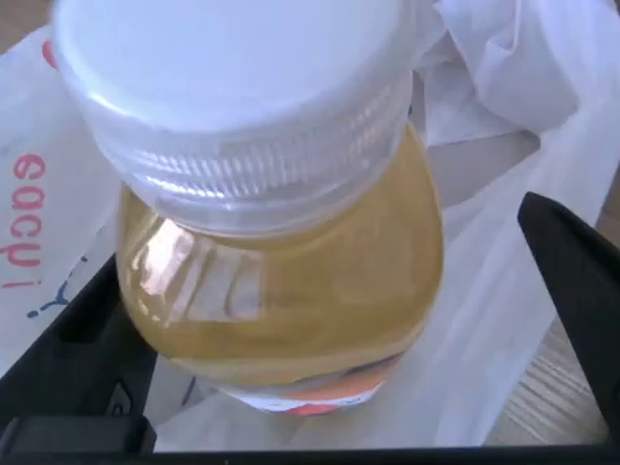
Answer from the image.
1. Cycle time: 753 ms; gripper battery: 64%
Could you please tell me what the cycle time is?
The cycle time is 753 ms.
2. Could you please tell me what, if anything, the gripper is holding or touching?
The gripper's jaws are on either side of a white-capped container of yellowish contents, but it isn't clear whether they are touching it.
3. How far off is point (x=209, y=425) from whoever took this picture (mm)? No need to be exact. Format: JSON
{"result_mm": 185}
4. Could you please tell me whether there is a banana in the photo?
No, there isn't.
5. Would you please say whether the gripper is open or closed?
The gripper is open, with its black jaws spread apart.
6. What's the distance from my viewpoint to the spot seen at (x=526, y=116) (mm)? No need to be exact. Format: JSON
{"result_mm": 221}
